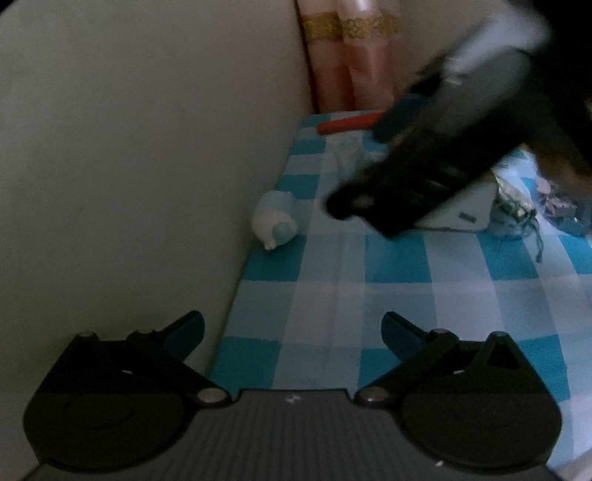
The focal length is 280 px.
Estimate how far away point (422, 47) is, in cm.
78.5
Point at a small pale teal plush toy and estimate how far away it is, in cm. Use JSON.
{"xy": [274, 226], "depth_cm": 23.2}
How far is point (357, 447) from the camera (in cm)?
4.1
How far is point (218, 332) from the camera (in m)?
0.201
